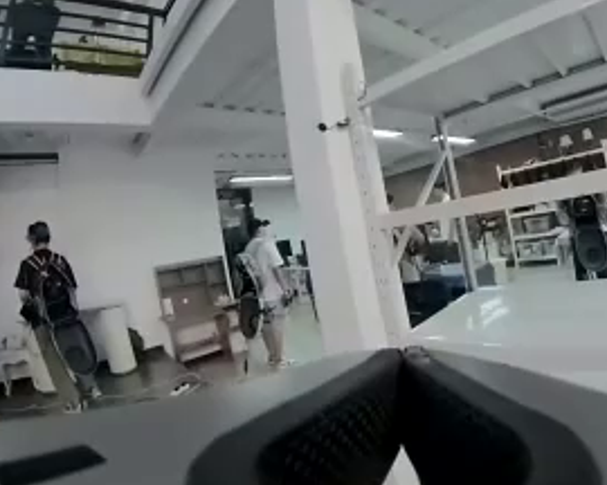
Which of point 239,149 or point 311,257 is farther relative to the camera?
point 239,149

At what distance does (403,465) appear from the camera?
46.38 inches

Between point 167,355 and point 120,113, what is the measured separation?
258.7 centimetres

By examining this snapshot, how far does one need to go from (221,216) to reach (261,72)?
2498 millimetres

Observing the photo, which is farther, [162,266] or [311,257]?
[162,266]

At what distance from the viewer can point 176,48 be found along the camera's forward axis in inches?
89.33

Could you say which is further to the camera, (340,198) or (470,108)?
(470,108)

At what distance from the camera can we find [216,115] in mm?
3587

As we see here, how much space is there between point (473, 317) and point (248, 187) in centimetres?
444.5

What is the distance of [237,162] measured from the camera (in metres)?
4.912

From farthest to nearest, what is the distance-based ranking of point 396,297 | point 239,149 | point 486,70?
1. point 239,149
2. point 396,297
3. point 486,70

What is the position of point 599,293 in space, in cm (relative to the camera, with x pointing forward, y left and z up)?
(93.1, -103.0, -22.7)

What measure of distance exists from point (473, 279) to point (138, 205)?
4.011 m

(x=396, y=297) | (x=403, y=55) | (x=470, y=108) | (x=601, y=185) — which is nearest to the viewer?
(x=601, y=185)

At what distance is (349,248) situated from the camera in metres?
1.107

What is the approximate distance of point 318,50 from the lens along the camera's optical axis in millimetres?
1084

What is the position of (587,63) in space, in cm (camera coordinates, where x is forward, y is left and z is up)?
(84.6, -101.8, 64.4)

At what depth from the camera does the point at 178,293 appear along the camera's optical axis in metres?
4.439

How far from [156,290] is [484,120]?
499.6 cm

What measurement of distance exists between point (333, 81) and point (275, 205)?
4.291 m

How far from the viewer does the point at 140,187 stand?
13.880 feet

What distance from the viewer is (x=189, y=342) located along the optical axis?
444.9 centimetres

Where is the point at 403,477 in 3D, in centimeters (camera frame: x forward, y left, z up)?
(117.4, -32.8, -91.6)
